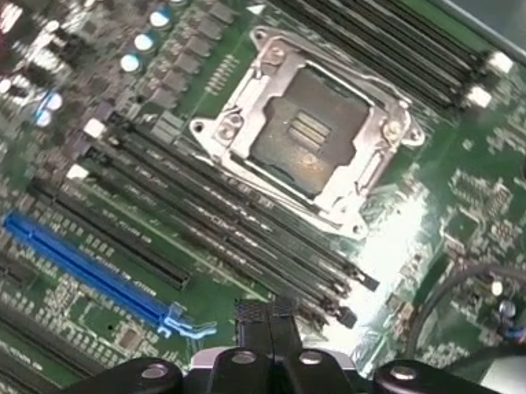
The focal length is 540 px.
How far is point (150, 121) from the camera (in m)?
0.271
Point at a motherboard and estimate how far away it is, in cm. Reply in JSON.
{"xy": [225, 114], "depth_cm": 26.9}
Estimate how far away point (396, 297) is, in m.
0.272
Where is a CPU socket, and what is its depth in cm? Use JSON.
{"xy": [308, 129], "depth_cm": 27.3}
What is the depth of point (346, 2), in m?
0.273
